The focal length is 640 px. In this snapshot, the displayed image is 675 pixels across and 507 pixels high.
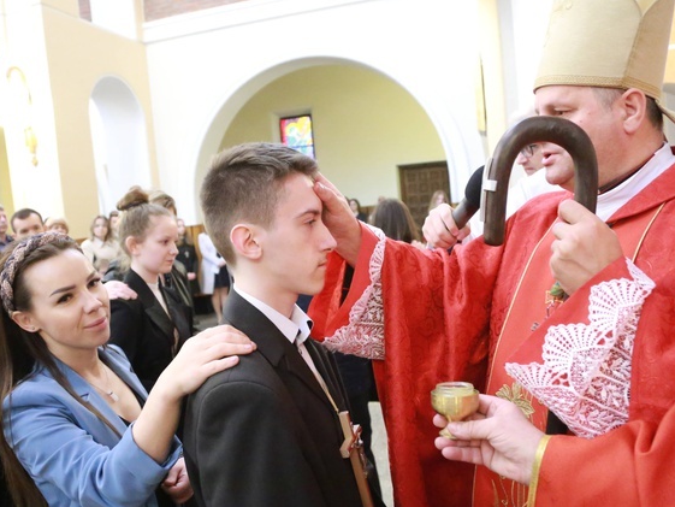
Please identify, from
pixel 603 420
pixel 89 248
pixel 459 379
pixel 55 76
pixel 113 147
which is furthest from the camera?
pixel 113 147

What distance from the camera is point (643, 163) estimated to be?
1.55 m

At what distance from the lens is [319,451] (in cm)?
133

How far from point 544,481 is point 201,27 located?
10.8m

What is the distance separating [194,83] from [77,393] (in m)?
9.92

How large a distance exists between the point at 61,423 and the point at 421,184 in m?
13.3

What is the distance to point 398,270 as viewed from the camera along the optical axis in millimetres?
1729

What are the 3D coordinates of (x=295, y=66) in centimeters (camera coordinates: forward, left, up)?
(1088, 72, 316)

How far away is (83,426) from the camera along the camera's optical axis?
1.70m

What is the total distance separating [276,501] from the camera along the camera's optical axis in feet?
3.80

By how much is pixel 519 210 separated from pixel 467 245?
8.3 inches

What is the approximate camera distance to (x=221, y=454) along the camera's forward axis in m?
1.16

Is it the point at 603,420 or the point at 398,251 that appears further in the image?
the point at 398,251

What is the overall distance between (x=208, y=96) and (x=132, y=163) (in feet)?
5.77

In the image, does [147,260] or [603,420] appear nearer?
[603,420]

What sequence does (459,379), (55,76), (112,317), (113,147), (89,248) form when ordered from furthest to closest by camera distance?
(113,147)
(55,76)
(89,248)
(112,317)
(459,379)

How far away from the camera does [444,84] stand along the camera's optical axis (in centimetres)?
979

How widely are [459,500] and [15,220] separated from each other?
538 cm

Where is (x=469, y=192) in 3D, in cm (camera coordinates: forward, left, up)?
(212, -43, 20)

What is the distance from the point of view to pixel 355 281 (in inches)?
66.8

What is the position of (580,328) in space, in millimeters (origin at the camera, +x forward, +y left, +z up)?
(1205, -449, -138)

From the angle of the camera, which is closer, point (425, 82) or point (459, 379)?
point (459, 379)

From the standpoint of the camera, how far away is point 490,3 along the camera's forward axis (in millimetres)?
6322
